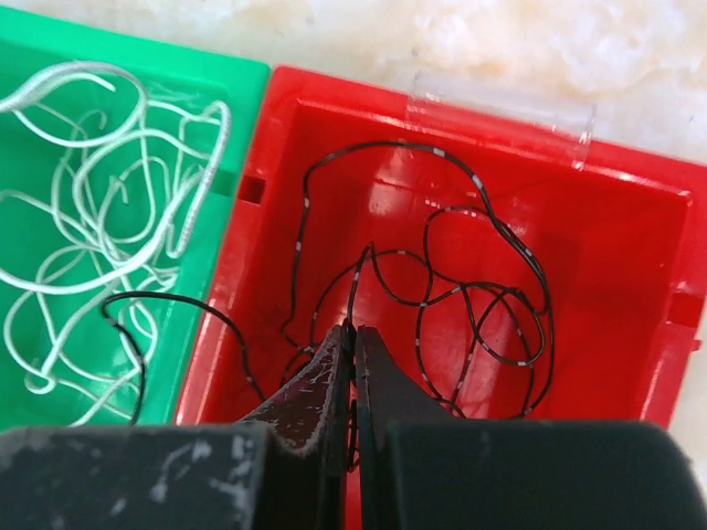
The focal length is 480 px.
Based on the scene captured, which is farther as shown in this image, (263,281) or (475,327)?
(475,327)

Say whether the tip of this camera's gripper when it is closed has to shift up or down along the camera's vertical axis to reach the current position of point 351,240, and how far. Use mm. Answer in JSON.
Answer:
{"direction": "up", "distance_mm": 32}

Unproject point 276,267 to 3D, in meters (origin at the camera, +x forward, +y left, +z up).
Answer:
(0.142, 0.023, -0.001)

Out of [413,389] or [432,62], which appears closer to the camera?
[413,389]

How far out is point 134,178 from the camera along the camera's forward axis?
0.207m

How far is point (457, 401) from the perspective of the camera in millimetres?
191

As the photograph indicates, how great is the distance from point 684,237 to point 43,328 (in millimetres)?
228

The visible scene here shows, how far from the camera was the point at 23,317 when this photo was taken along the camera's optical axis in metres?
0.194

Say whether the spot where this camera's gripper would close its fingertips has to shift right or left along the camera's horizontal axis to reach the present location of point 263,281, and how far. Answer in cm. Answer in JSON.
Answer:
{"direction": "left", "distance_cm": 2.7}

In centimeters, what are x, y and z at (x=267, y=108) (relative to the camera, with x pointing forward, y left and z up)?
(12.8, 2.3, 4.2)

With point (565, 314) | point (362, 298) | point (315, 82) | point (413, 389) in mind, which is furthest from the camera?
point (362, 298)

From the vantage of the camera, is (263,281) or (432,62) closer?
(263,281)

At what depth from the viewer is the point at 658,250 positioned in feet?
0.388

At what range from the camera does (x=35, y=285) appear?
160 mm

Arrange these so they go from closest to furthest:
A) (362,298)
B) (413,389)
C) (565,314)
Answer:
(413,389), (565,314), (362,298)

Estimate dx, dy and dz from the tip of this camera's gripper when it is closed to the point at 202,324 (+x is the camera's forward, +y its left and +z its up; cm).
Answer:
(-2.1, 4.1, 0.6)

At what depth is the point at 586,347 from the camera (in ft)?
0.506

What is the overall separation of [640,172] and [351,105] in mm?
73

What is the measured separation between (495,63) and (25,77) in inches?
6.68

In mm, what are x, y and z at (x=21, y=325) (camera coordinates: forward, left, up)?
(194, 133, -24)

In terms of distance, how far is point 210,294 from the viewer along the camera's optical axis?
12.8cm

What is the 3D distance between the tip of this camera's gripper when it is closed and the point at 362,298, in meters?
0.050

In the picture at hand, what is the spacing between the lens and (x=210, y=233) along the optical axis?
131mm

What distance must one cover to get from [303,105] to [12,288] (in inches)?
5.65

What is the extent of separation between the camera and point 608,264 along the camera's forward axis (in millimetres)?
148

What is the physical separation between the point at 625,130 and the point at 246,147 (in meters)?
0.150

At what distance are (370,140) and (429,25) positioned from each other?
4.12 inches
